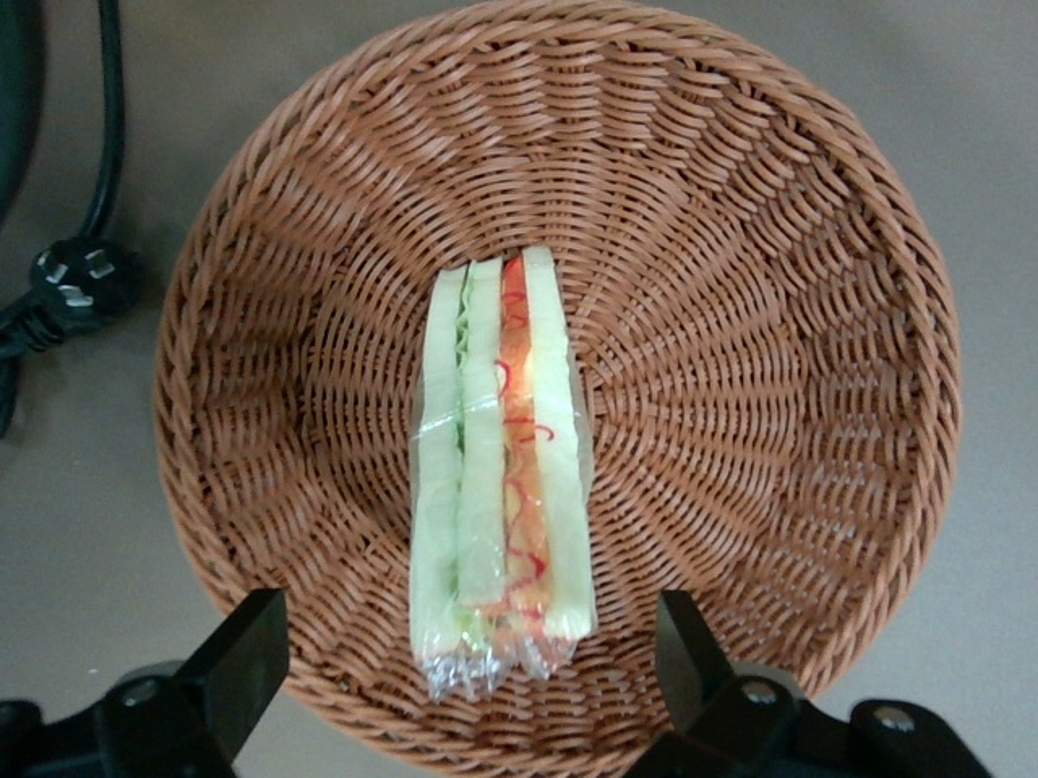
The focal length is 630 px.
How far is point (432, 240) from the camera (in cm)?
26.0
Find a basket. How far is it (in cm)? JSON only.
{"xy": [751, 268], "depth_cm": 26.2}
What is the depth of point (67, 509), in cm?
28.8
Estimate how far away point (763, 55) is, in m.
0.215
